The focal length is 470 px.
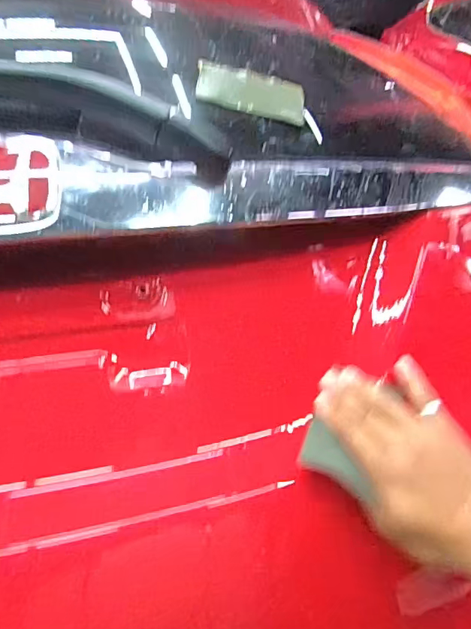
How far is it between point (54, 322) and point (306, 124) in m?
0.329

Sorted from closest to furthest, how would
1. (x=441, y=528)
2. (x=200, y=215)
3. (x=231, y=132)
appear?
(x=441, y=528), (x=200, y=215), (x=231, y=132)

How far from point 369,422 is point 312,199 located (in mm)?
212

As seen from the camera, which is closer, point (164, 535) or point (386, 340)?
point (164, 535)

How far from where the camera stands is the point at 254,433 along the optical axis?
0.423 meters

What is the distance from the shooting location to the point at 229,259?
43.1 cm

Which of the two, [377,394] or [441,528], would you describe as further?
[377,394]

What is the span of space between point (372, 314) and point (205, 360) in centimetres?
17.1

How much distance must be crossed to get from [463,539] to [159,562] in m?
0.230

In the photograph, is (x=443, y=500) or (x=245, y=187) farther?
(x=245, y=187)

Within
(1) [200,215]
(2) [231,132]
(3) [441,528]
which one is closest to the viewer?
(3) [441,528]

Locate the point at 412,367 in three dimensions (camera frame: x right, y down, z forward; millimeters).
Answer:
(161, 48, 427)

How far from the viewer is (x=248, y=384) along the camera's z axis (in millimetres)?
434

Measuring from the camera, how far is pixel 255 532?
1.253 ft

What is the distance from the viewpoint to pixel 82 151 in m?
0.397

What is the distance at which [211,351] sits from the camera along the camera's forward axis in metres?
0.431

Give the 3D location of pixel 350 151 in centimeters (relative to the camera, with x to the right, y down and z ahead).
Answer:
(12.1, -17.1, 49.1)

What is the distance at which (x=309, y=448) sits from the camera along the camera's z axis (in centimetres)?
39.2

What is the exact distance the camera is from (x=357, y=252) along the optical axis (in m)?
0.457

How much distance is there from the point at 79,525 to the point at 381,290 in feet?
1.141

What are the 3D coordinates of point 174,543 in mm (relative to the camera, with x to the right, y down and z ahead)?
(-48, 180, 367)

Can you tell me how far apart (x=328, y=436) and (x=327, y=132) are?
31.6 centimetres

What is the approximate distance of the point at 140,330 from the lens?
0.426 meters
